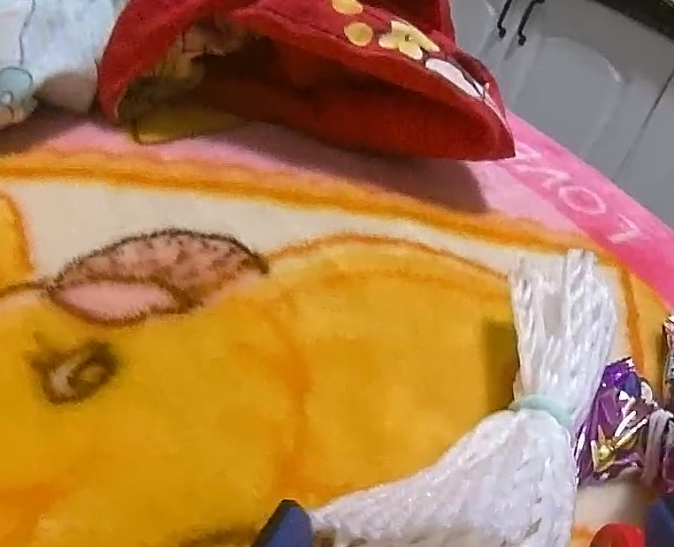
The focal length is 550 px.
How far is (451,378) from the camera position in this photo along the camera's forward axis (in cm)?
18.2

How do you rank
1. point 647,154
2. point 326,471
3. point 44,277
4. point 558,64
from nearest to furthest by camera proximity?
point 326,471 < point 44,277 < point 647,154 < point 558,64

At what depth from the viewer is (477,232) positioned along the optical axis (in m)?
0.267

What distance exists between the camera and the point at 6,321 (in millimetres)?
162

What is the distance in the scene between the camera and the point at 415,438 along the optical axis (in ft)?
0.520

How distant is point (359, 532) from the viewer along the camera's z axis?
0.111 metres

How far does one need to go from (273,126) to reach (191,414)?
0.207 m

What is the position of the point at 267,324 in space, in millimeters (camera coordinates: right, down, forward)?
(-24, 17, 185)

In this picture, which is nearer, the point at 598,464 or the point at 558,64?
the point at 598,464

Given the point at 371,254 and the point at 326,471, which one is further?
the point at 371,254

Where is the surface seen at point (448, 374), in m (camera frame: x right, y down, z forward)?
(0.038, 0.035, 0.184)

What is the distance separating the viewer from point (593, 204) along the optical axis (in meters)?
0.346

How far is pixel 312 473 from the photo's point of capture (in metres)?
0.142

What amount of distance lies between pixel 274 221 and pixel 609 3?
0.931 m

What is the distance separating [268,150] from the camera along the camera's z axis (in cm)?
28.9

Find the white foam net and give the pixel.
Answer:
[471, 511]

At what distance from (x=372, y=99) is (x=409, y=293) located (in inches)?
4.75
